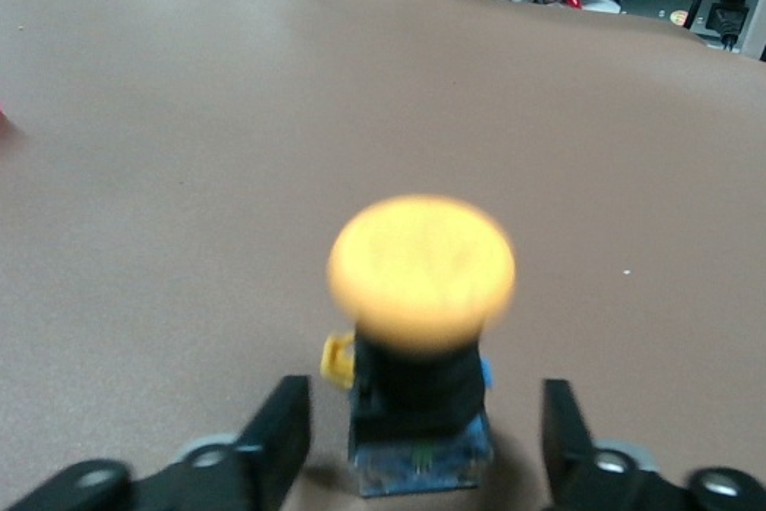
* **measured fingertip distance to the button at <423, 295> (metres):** 0.073
